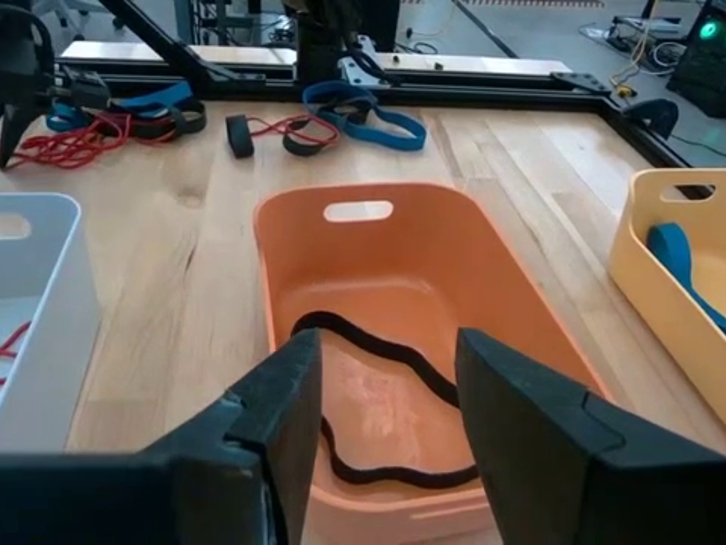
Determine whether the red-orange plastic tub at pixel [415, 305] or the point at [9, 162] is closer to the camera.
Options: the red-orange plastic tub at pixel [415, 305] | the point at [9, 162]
the red-orange plastic tub at pixel [415, 305]
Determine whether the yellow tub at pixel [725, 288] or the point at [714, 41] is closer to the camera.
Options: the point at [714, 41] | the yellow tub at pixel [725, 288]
the yellow tub at pixel [725, 288]
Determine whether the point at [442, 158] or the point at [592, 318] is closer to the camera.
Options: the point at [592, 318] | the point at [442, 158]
the point at [592, 318]
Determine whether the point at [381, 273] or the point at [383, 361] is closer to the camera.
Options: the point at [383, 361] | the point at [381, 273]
the point at [383, 361]
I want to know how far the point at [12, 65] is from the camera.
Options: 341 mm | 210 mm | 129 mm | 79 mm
341 mm
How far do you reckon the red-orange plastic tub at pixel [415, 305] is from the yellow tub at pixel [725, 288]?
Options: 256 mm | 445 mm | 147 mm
256 mm
